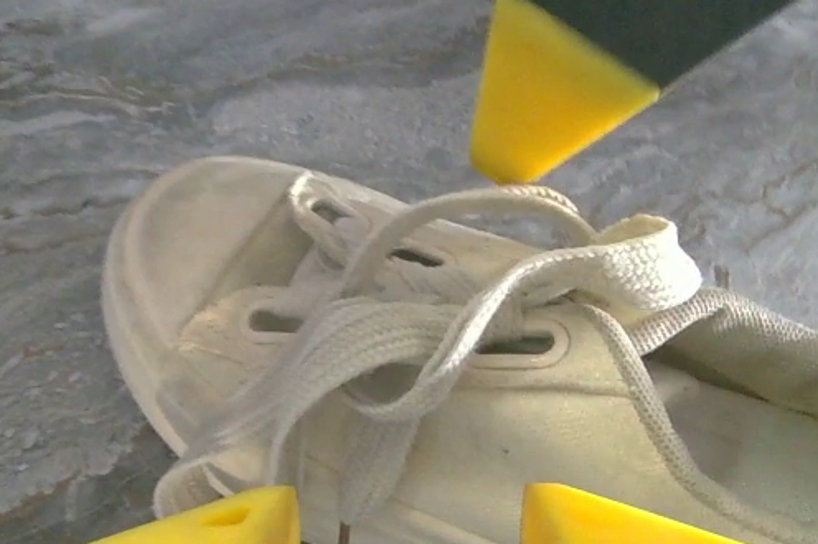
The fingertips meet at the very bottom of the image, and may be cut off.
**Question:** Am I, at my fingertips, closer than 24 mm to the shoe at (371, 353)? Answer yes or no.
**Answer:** No.

